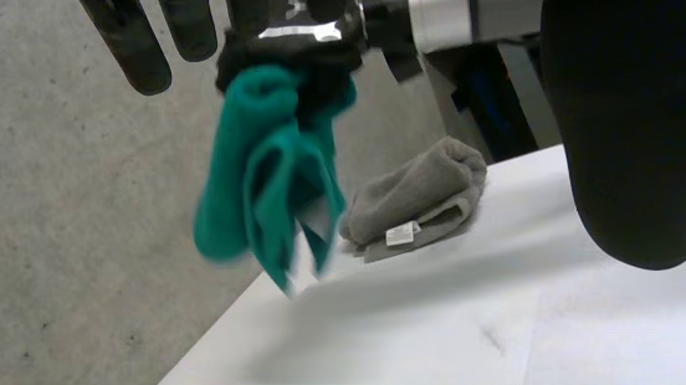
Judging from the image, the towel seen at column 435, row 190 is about 22 centimetres long.
